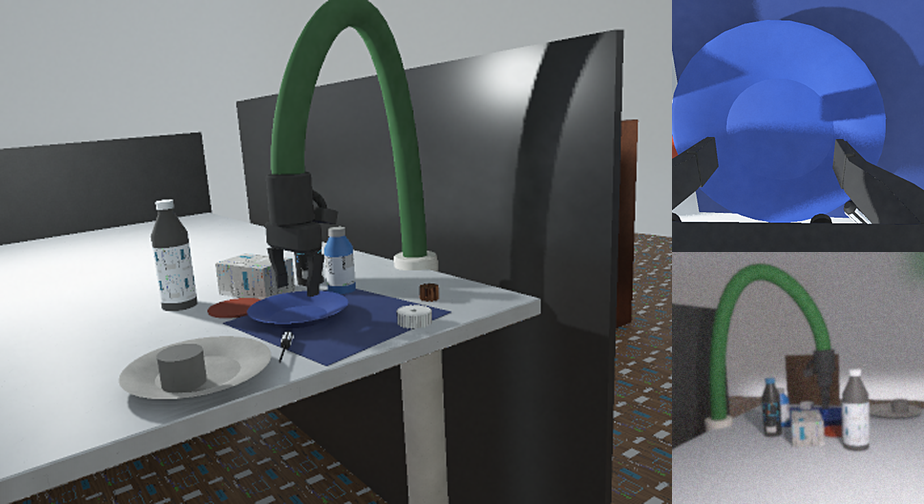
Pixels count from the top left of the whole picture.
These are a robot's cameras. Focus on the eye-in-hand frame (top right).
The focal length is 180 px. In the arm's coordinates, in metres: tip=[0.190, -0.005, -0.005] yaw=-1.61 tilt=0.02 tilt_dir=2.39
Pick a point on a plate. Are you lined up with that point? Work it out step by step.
Plate: at (777, 117)
Spot straight below the gripper: (780, 131)
Gap right in the picture: about -0.003 m
Gap up in the picture: about 0.013 m
Picture right, in the arm's axes = (cos(yaw), sin(yaw)) = (cos(-1.61), sin(-1.61)) = (-0.039, -0.999)
Picture up, in the arm's axes = (-sin(yaw), cos(yaw)) = (0.999, -0.039)
Move = gap right * picture right + gap up * picture up = -0.003 * (-0.039, -0.999) + 0.013 * (0.999, -0.039) = (0.013, 0.002) m
Target = tip + move = (0.190, -0.005) + (0.013, 0.002) = (0.203, -0.003) m
Length of the move = sqrt(0.013^2 + 0.002^2) = 0.013 m
Lined up (within 0.02 m)? 0.013 < 0.02, so yes
